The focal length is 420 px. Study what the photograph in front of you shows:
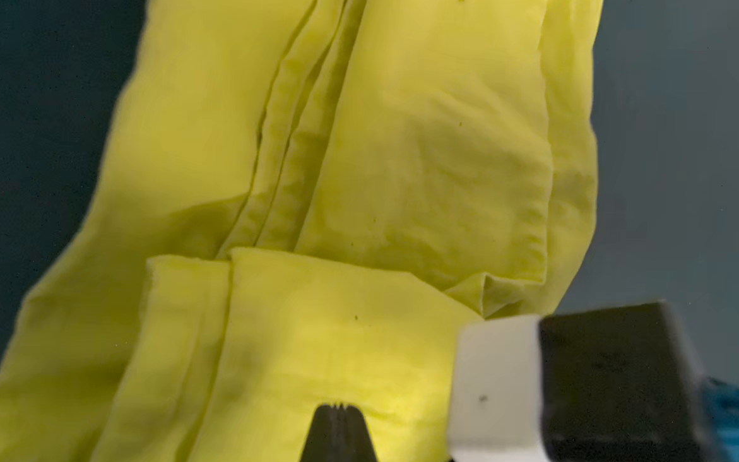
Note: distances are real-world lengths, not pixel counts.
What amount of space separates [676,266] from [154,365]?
1.488ft

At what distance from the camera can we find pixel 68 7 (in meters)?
0.123

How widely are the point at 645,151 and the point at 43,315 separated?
0.410m

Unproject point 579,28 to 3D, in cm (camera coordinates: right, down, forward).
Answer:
(11.7, -10.7, 23.9)

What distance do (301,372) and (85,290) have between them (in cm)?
7.0

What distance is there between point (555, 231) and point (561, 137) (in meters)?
0.047

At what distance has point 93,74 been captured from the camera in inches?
5.09

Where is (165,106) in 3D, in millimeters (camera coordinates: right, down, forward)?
(-65, -37, 127)

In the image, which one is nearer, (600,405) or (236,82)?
(600,405)

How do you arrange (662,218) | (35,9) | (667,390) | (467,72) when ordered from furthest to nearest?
1. (662,218)
2. (467,72)
3. (35,9)
4. (667,390)

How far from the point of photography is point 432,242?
186 mm

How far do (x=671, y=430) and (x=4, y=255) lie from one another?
6.64 inches

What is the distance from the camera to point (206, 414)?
0.400 feet

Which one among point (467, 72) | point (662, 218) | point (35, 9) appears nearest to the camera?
point (35, 9)

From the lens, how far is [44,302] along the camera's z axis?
11.8cm

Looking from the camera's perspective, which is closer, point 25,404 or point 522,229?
point 25,404

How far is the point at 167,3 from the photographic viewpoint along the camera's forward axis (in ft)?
0.413

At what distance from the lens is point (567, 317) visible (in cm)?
9.4

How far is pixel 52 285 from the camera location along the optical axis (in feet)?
0.388

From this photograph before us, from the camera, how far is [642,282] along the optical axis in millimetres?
377

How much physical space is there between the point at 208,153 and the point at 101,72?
4.2 cm

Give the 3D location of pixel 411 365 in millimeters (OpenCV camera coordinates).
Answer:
(13, 41, 146)

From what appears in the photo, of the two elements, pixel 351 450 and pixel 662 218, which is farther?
pixel 662 218
